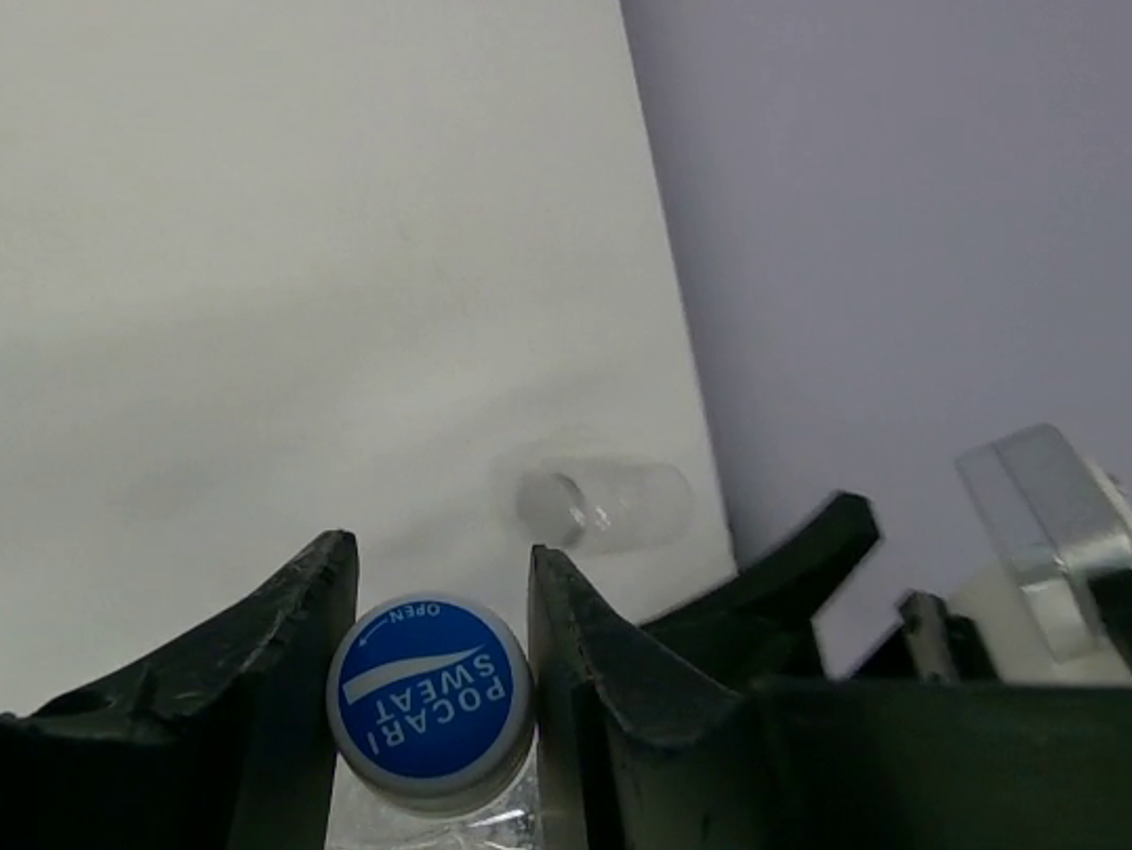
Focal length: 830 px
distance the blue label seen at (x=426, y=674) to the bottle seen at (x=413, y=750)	0.4 inches
